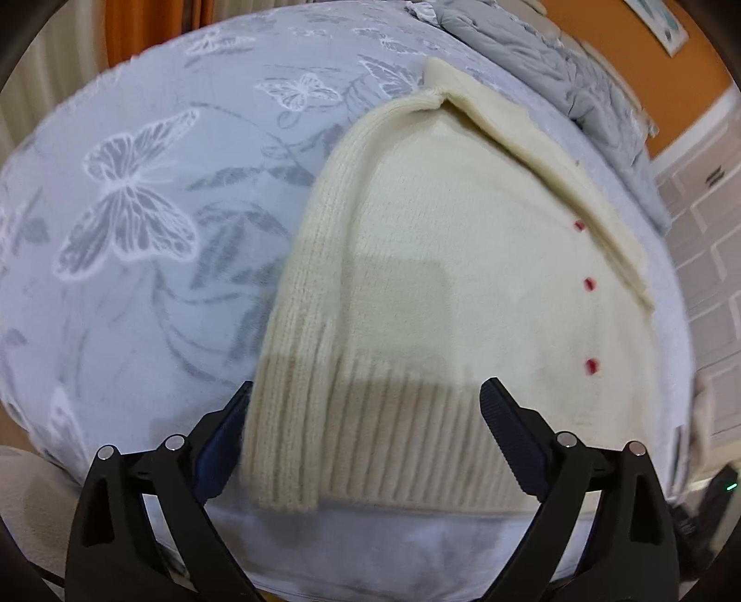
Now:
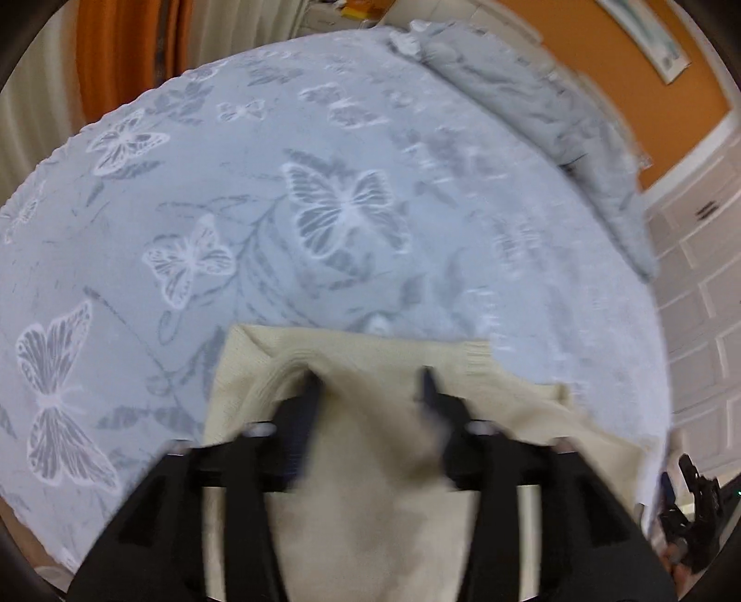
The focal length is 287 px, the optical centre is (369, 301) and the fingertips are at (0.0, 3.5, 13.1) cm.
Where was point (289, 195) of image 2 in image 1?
[371, 74]
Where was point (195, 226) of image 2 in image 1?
[301, 76]
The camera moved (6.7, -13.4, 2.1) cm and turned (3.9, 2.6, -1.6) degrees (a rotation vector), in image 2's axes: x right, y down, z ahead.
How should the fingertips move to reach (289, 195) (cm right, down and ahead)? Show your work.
Same point in image 1: (371, 74)
Lens distortion: too large to triangulate
Depth by eye ≈ 22.9 cm
Right of the camera ≈ -6.9 cm
Down from the camera ≈ -9.2 cm
From the fingertips = (right, down, depth) - fingertips = (-6.9, -9.2, 22.9) - (0.0, 3.5, 13.1) = (-6.9, -12.7, 9.8) cm
Between the fingers? no
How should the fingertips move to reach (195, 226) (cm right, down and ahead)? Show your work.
Same point in image 1: (301, 76)
Lens distortion: too large to triangulate
Depth by eye ≈ 18.2 cm
Right of the camera ≈ -13.2 cm
Down from the camera ≈ -5.7 cm
From the fingertips = (right, down, depth) - fingertips = (-13.2, -5.7, 18.2) - (0.0, 3.5, 13.1) = (-13.2, -9.2, 5.1) cm
Between the fingers? no
